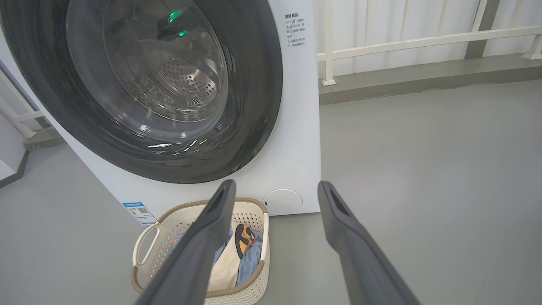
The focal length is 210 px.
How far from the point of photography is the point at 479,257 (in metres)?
0.455

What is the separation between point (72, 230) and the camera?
750 mm

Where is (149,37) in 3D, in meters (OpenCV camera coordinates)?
(-0.224, -0.244, 0.381)

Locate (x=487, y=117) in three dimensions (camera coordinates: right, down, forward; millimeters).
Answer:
(917, -221, 847)

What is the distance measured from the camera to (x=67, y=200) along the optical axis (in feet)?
2.953

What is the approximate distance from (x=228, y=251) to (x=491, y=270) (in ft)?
1.898

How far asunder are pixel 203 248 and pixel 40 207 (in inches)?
52.04

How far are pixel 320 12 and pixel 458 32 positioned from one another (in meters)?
0.745

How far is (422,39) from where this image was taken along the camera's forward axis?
1.081m

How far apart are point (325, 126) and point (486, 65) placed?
100.4 centimetres

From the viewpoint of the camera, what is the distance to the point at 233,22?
0.979 ft

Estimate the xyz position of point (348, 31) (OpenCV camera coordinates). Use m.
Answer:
(0.422, -0.748, 1.125)

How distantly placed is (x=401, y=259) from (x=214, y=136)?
0.510m

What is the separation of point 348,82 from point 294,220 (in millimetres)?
966

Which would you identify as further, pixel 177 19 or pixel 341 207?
pixel 177 19

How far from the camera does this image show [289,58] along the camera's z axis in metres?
0.349

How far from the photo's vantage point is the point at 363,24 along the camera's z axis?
43.23 inches

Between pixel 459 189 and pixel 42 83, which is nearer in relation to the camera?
pixel 42 83

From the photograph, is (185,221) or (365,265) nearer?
(365,265)

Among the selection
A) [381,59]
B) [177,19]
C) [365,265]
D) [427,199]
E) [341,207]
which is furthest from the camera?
[381,59]

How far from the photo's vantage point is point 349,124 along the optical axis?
990mm

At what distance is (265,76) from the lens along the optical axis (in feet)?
1.091

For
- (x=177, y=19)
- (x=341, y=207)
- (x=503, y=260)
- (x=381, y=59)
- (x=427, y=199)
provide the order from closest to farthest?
(x=341, y=207) < (x=177, y=19) < (x=503, y=260) < (x=427, y=199) < (x=381, y=59)
